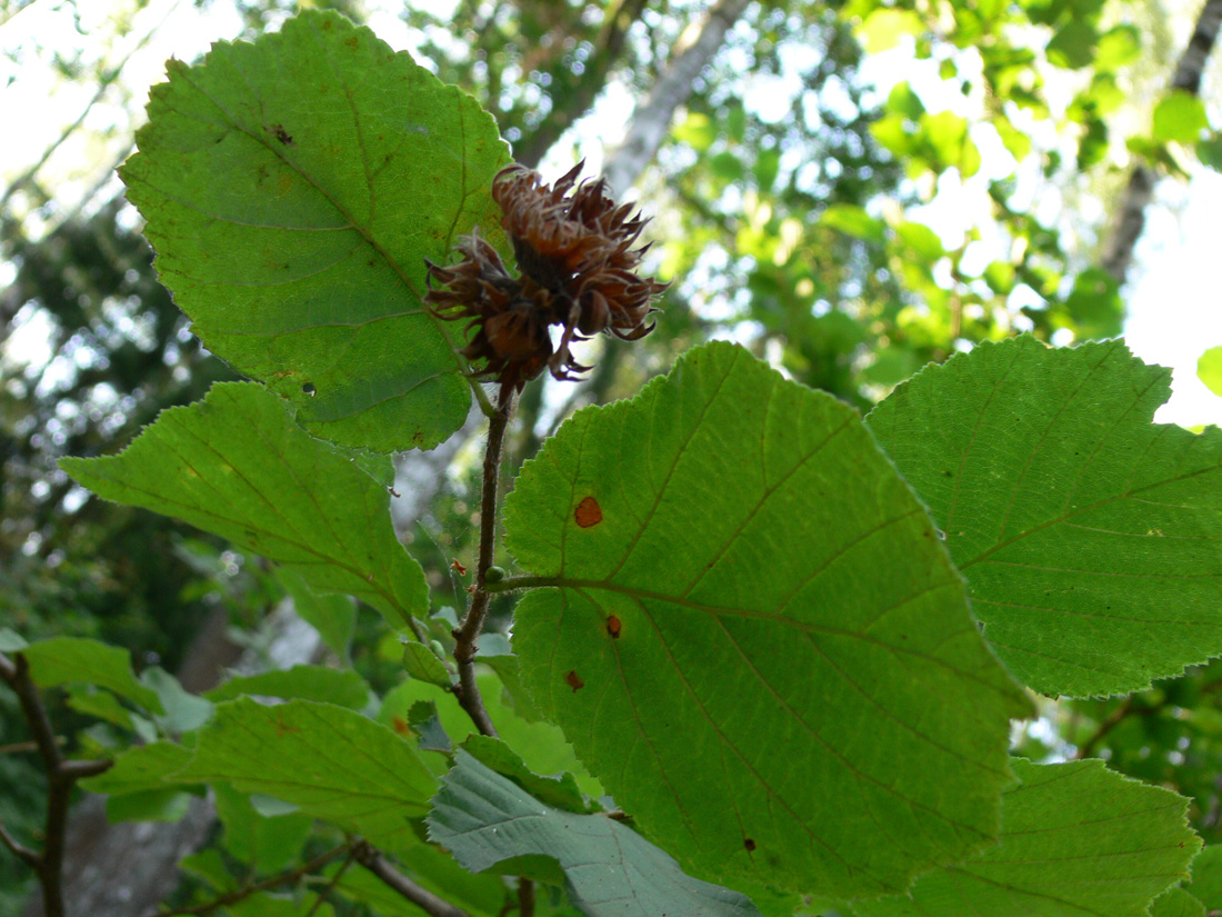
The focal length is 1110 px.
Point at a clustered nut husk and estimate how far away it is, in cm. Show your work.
Location: (549, 280)
Edge pixels: (463, 349), (630, 209)
Size in the image = √((630 − 463)² + (349 − 209)²) = 218 px
Physical size ≈ 3.8 cm
Distance from the camera = focal length × physical size ÷ size in the image = 1110 × 3.8 ÷ 218 = 19.3 cm
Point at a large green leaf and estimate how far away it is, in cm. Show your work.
Location: (760, 633)
Edge pixels: (589, 412), (927, 867)
Size in the image = √((927 − 589)² + (867 − 412)²) = 567 px
Physical size ≈ 9.3 cm
Distance from the camera = focal length × physical size ÷ size in the image = 1110 × 9.3 ÷ 567 = 18.2 cm
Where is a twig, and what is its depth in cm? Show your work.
Location: (480, 571)
Edge pixels: (476, 725), (502, 382)
Size in the image = √((502 − 476)² + (725 − 382)²) = 344 px
Physical size ≈ 6.8 cm
Distance from the camera = focal length × physical size ÷ size in the image = 1110 × 6.8 ÷ 344 = 21.9 cm
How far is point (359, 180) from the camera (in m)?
0.21
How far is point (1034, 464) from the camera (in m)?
0.21
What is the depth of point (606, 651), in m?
0.20
